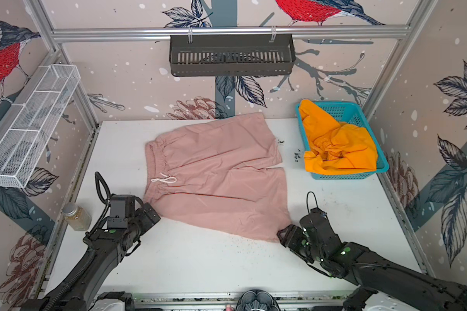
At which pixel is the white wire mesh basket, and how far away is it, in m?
(30, 122), 0.802 m
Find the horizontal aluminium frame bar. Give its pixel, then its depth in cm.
(169, 34), 93.4 cm
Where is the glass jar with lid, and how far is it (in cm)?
(74, 214), 85.1 cm
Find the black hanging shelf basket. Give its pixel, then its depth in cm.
(272, 53), 95.6 cm
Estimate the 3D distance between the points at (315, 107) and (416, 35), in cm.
39.6
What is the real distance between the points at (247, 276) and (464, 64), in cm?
82.2
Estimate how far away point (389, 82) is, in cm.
107.5
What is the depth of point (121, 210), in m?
0.68
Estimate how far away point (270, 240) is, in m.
0.88
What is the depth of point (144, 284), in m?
0.82
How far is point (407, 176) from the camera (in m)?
0.97
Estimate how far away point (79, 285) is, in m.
0.47
